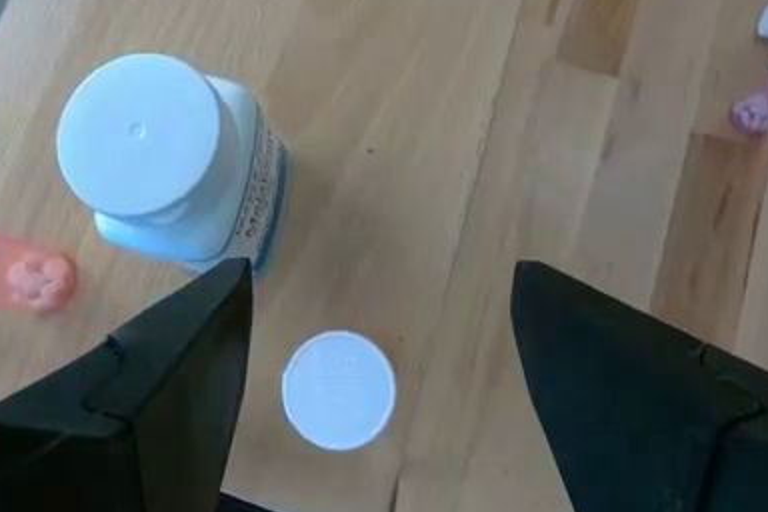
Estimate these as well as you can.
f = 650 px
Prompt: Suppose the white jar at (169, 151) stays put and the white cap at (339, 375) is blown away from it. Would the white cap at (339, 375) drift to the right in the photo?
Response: Yes.

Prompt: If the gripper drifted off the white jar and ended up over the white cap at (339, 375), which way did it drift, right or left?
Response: Right.

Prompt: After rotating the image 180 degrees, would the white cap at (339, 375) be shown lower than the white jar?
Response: No.

